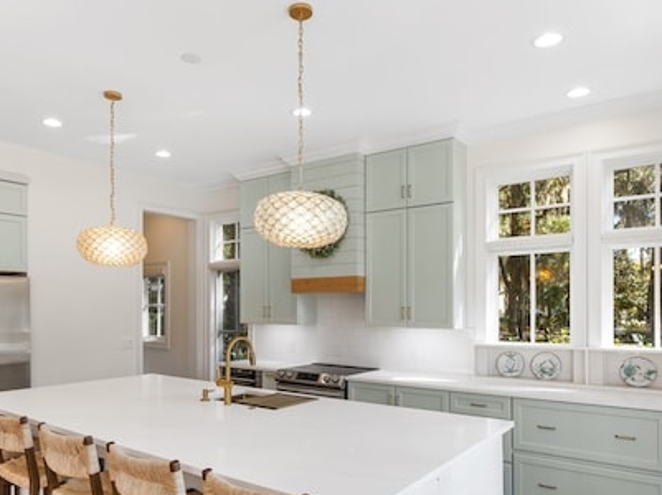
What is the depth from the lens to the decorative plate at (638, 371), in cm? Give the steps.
Edge pixels: (618, 371), (657, 371)
True size across the view ~ 27.3 cm
Size in pixels = 657 - 618 = 39 px
Focal length ~ 530 px
Distance from the camera = focal length * true size / size in pixels = 530 * 27.3 / 39 = 371.0 cm
